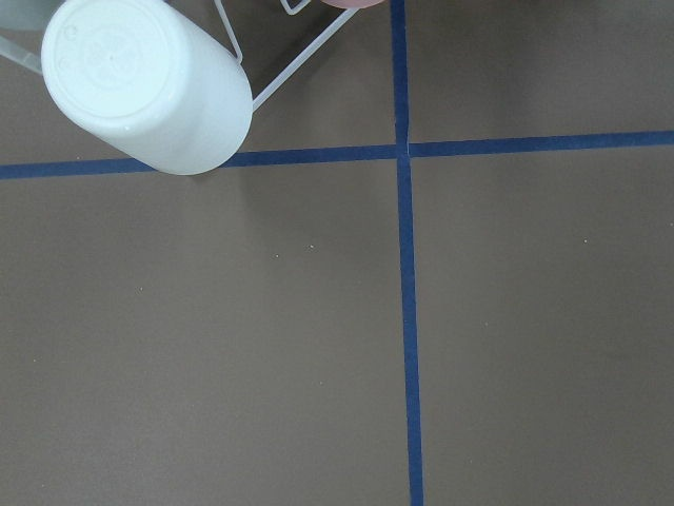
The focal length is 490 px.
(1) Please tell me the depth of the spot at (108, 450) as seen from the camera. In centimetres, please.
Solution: Roughly 36.2 centimetres.
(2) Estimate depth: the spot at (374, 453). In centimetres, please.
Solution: Roughly 35.8 centimetres.
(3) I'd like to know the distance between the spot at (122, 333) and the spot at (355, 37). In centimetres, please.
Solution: Roughly 26.7 centimetres.
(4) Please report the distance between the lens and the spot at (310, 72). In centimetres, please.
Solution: Roughly 33.9 centimetres.
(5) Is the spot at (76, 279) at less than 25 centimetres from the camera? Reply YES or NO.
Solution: NO.
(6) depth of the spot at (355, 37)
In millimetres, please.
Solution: Roughly 337 millimetres.
